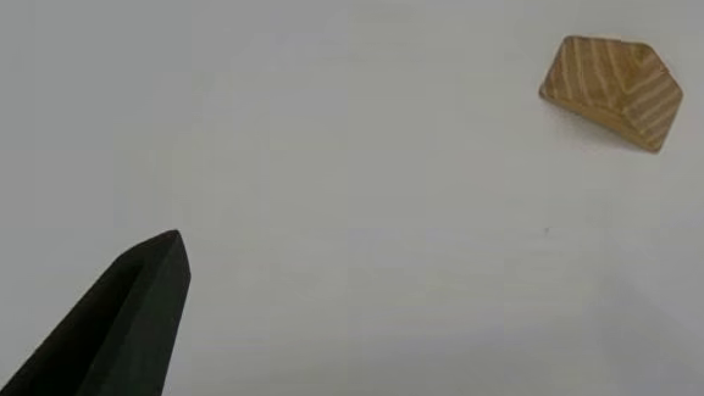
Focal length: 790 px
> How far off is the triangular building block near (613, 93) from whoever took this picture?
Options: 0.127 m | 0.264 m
0.264 m
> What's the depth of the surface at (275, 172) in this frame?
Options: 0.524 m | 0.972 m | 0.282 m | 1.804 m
0.282 m
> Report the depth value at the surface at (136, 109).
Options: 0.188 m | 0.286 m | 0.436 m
0.286 m
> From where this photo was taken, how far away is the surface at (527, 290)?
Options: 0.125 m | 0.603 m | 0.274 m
0.274 m
